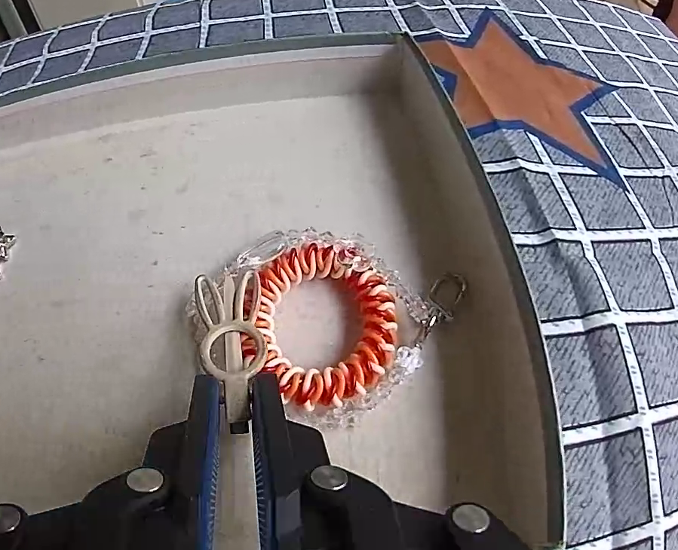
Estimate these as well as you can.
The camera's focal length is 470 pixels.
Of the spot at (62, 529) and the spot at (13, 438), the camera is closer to the spot at (62, 529).
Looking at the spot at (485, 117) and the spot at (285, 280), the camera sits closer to the spot at (285, 280).
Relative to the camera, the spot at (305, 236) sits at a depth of 0.168 m.
